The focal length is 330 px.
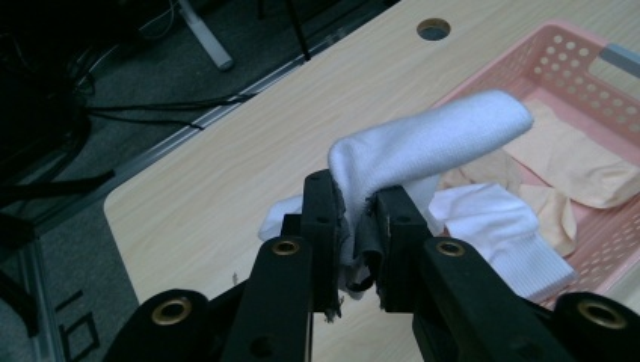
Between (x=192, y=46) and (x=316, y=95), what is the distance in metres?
1.297

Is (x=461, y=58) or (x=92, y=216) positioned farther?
(x=92, y=216)

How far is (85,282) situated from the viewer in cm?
108.3

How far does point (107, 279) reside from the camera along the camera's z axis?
3.513 feet

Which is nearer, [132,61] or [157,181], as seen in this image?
[157,181]

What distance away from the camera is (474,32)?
49.2 centimetres

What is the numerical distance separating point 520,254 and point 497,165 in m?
0.100

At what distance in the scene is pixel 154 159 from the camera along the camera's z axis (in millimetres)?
1267

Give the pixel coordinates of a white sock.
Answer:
(426, 142)

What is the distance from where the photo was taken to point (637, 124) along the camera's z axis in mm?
359

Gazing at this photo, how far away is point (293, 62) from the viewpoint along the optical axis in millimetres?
1381

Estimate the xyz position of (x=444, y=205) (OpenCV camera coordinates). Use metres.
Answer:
(0.132, 0.027, 0.341)

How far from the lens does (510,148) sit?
1.285 feet

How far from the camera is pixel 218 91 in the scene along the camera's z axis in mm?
1377

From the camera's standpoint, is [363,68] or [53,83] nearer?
[363,68]

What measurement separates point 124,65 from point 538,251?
1.784 meters

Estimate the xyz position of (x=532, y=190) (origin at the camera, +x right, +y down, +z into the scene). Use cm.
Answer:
(23.9, 1.2, 36.3)

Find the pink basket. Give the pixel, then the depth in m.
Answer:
(572, 71), 0.380 m

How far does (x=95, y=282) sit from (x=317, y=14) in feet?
4.493
